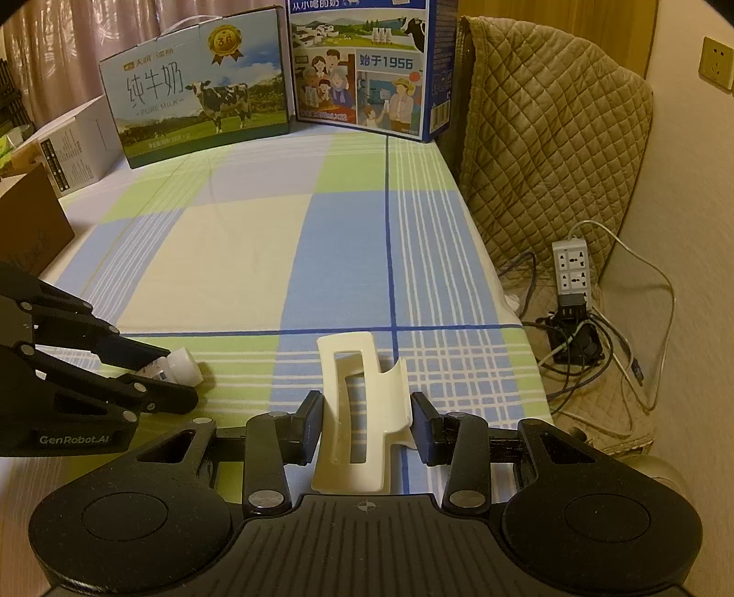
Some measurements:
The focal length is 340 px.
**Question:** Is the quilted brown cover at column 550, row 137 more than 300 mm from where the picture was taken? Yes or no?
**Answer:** Yes

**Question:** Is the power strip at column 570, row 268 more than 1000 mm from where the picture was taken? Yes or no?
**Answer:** No

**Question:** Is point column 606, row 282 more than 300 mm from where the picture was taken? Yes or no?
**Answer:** Yes

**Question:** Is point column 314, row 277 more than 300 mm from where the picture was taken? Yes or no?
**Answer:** No

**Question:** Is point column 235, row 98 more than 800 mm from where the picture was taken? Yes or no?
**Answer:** No

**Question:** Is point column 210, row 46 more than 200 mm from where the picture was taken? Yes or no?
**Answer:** Yes

